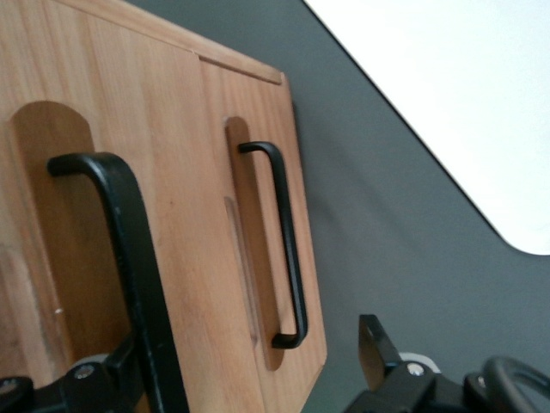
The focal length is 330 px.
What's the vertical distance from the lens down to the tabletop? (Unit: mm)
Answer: about 357 mm
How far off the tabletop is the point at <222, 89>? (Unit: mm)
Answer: about 139 mm
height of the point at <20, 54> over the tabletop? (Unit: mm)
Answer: about 280 mm
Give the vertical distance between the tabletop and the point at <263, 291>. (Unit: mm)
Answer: about 139 mm
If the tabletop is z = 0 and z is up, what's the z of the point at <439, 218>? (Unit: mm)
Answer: about 0 mm
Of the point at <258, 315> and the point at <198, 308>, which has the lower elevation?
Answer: the point at <258, 315>
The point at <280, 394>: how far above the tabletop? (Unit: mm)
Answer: about 139 mm
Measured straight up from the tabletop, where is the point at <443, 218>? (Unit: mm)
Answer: about 0 mm
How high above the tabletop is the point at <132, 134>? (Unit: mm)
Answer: about 236 mm
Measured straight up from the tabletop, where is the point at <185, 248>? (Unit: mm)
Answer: about 215 mm
